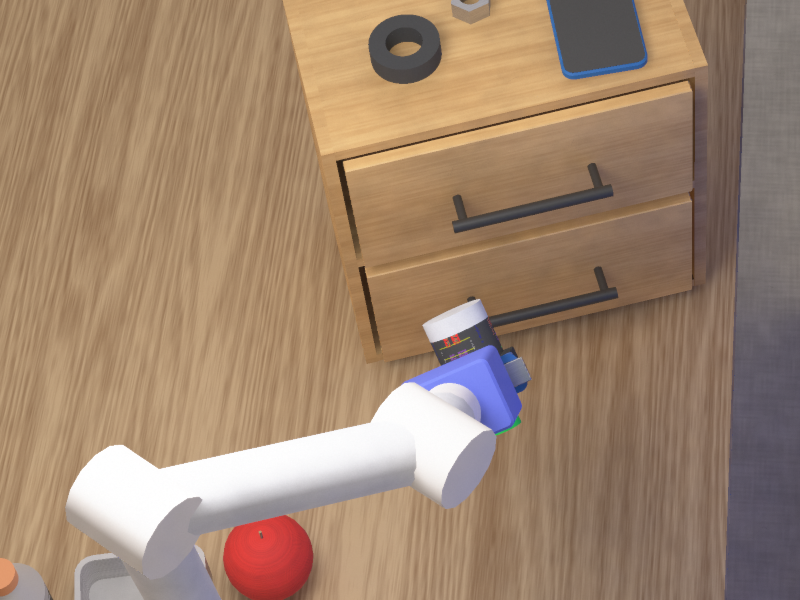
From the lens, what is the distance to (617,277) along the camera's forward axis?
2.12 metres

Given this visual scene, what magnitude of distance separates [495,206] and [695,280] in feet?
0.91

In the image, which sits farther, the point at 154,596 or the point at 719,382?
the point at 719,382

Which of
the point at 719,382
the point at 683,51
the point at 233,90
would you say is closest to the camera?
the point at 683,51

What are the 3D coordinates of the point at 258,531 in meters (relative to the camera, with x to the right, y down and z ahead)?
(-0.124, 0.202, 1.996)

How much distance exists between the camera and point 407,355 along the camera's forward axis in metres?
2.15

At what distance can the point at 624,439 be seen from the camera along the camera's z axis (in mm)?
2093

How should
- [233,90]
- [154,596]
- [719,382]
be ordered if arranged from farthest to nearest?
[233,90] → [719,382] → [154,596]

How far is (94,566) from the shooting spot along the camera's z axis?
2044mm

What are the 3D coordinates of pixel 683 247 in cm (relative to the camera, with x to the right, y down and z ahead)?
(26.1, -4.8, 210.1)

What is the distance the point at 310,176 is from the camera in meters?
2.30

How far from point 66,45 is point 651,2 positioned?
743mm

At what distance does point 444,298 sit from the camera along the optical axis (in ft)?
6.84

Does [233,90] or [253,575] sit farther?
[233,90]

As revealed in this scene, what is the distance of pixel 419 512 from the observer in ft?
6.80

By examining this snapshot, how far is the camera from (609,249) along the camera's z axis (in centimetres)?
207.8

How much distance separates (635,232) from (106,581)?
572 mm

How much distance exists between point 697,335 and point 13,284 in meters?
0.67

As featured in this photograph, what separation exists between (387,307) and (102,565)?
1.133ft

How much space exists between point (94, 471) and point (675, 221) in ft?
2.47

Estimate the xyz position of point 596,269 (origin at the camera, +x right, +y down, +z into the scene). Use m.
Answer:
(0.180, -0.028, 2.095)

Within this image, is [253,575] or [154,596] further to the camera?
[253,575]

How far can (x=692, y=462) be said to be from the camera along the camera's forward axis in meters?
2.07
